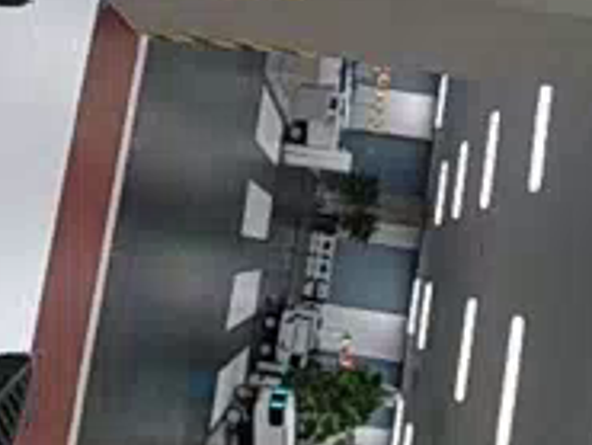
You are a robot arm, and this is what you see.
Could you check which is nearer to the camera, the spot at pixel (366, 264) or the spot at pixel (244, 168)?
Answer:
the spot at pixel (244, 168)
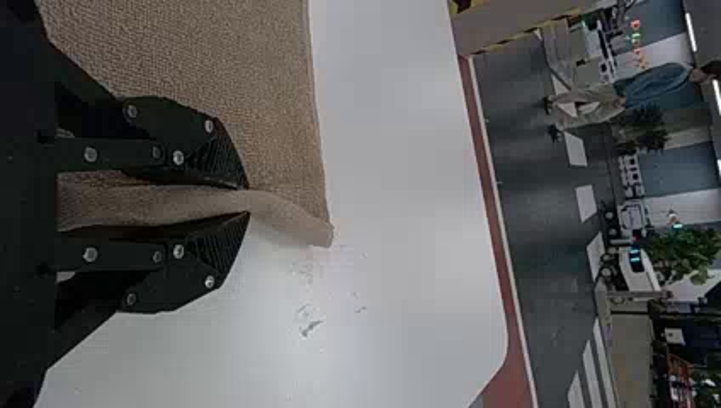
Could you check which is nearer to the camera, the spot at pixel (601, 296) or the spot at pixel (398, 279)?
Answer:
the spot at pixel (398, 279)
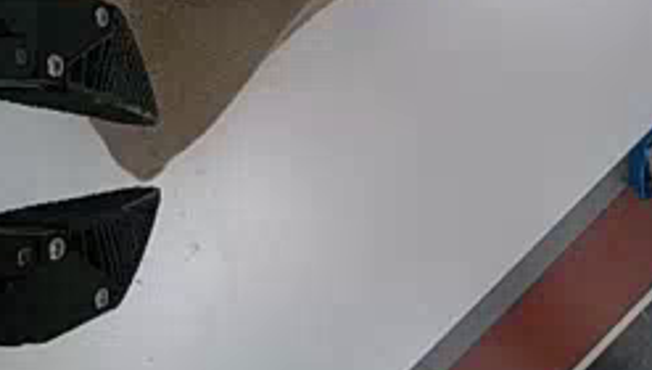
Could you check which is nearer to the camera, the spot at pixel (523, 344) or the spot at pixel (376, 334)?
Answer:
the spot at pixel (376, 334)
